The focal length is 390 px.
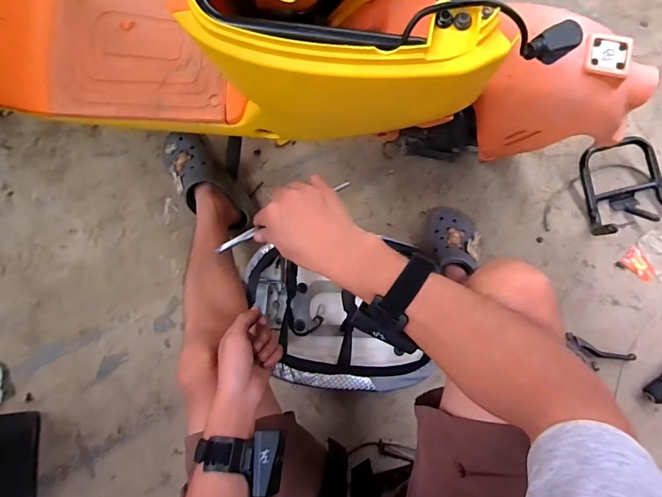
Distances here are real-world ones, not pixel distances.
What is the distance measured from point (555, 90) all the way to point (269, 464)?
0.593 m

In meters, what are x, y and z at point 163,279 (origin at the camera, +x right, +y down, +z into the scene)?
(-0.335, 0.061, 0.784)

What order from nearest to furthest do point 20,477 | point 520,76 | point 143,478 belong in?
point 520,76
point 20,477
point 143,478

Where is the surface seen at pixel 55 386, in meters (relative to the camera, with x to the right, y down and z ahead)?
(-0.494, 0.247, 0.710)

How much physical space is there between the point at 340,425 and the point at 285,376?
0.189 metres

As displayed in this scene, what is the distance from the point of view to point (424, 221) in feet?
2.755

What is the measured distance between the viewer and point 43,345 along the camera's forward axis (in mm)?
707

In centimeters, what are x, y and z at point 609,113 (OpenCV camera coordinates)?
(41.4, -20.0, 55.7)

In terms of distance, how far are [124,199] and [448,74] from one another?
0.723 metres

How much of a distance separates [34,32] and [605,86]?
88.9 centimetres

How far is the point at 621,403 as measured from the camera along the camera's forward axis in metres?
0.724

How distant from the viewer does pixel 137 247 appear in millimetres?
799

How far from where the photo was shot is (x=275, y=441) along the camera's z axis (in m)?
0.437

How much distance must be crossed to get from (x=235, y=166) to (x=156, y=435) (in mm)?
535

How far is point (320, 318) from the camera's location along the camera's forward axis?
682 mm

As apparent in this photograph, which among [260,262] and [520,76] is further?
[260,262]

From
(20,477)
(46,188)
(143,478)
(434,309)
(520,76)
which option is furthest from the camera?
(46,188)

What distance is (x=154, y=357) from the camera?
0.740 m

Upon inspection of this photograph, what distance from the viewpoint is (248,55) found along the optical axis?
1.244 feet

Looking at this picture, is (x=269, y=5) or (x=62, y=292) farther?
(x=62, y=292)

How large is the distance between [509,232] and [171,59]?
73.3cm

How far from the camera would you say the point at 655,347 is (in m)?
0.739

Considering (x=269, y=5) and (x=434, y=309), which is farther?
(x=269, y=5)
